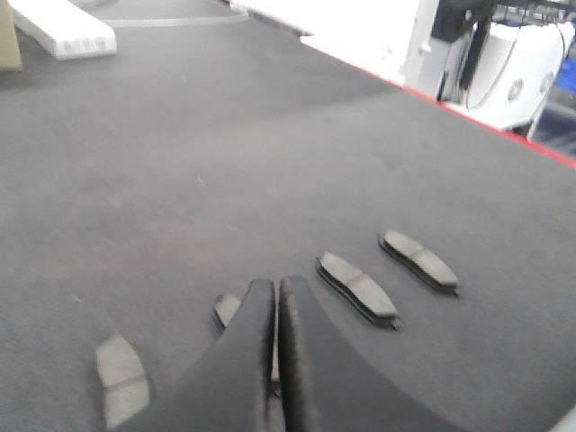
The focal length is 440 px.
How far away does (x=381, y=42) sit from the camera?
1.125 m

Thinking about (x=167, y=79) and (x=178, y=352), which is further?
(x=167, y=79)

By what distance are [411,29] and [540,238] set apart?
2.082 feet

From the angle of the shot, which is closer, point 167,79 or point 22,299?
point 22,299

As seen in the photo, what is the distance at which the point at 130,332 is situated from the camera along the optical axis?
16.02 inches

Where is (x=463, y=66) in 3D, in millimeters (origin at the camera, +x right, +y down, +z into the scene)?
(670, -475, 1620)

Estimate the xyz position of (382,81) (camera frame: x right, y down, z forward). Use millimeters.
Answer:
(253, -279, 1076)

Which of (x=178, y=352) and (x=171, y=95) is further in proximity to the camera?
(x=171, y=95)

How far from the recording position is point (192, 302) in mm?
442

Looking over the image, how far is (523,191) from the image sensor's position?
69.3cm

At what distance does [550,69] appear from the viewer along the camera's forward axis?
170.3 centimetres

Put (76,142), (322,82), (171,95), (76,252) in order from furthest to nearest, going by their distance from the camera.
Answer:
(322,82)
(171,95)
(76,142)
(76,252)

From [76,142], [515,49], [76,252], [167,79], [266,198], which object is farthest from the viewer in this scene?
[515,49]

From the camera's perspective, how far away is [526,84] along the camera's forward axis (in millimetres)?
1681

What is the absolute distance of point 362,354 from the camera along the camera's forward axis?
41.5cm

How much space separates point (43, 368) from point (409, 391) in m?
0.310

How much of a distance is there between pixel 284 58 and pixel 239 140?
19.57 inches

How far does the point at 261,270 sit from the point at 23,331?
231mm

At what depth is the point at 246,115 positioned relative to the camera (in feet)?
2.735

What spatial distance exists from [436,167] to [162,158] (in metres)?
0.439

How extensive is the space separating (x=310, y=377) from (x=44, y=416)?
346 mm

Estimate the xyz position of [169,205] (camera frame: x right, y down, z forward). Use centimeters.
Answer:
(-14.0, 1.1, 57.2)

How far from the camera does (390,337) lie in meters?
0.432
